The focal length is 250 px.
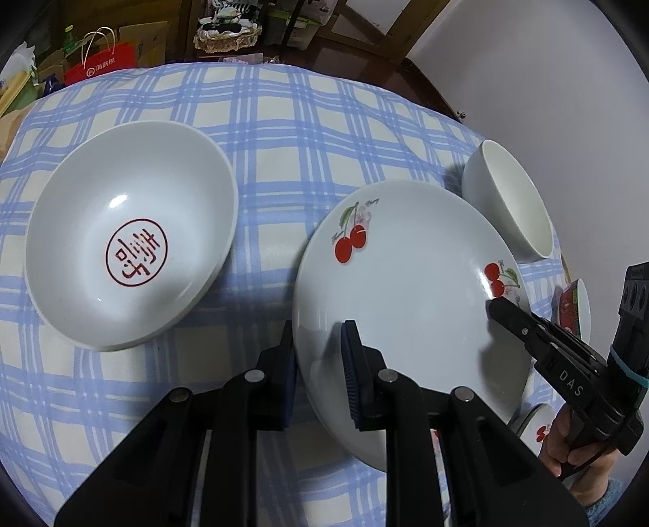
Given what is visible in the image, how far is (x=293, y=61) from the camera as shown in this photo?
0.963 metres

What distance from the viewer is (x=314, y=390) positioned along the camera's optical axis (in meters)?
0.098

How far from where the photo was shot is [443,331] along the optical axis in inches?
6.31

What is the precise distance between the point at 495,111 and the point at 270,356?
5.375 ft

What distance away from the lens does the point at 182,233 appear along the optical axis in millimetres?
126

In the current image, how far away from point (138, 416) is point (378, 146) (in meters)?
0.256

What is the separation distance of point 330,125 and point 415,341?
176mm

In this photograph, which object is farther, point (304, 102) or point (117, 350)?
point (304, 102)

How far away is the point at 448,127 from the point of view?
0.269m

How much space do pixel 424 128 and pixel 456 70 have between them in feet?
5.338

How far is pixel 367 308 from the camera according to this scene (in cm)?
14.5

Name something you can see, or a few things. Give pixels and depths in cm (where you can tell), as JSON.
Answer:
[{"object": "deep bowl", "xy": [506, 202]}, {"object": "cherry plate", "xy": [410, 283], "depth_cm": 16.2}, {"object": "small bowl", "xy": [573, 304]}, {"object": "table", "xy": [264, 121], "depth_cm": 16.1}, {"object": "stamped plate", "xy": [130, 251], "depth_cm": 11.1}]

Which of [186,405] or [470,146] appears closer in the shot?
[186,405]

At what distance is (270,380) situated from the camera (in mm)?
77

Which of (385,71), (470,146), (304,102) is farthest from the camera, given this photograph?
(385,71)

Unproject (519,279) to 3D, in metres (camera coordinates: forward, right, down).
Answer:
(0.159, 0.164, 0.013)

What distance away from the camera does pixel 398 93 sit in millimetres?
1273

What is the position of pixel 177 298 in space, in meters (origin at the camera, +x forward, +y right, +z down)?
(0.114, -0.075, 0.018)
